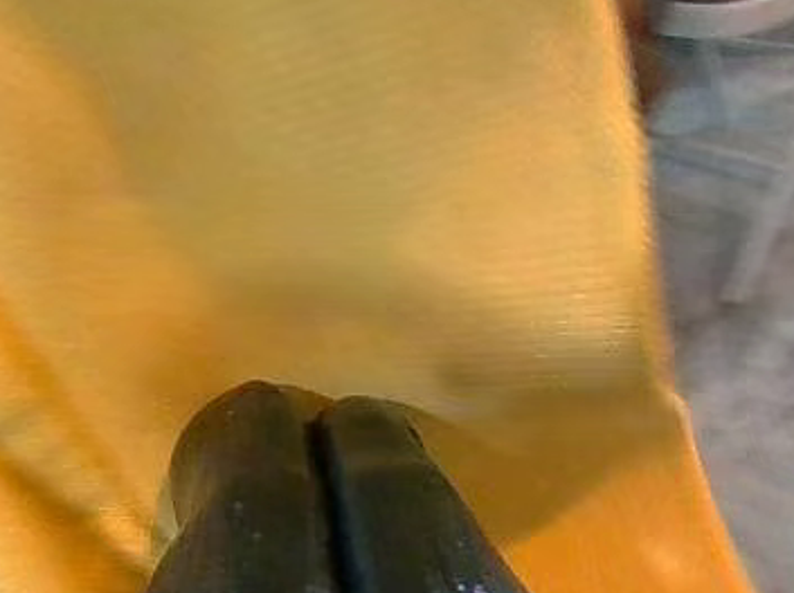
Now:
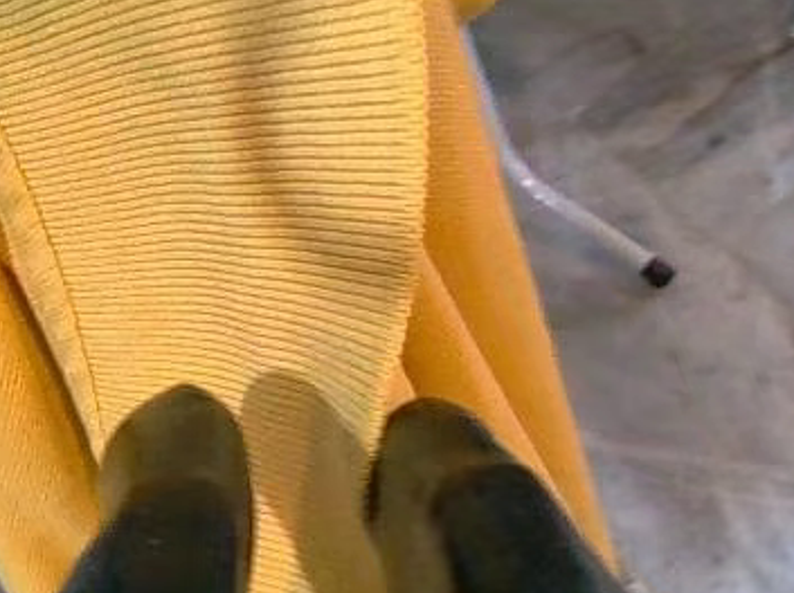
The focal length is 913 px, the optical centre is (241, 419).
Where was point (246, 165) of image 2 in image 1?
moved
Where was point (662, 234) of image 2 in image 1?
hidden
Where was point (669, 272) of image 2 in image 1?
hidden
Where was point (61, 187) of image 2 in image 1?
moved
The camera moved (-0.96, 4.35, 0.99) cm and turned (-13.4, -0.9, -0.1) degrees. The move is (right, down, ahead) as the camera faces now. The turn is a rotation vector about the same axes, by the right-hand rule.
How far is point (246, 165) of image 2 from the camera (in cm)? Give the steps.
Match in image 1: it moved, so can't triangulate
Depth by eye ~ 9.7 cm
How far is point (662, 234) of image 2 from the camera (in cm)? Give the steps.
Match in image 1: hidden, so can't triangulate
Depth by eye ~ 105.3 cm
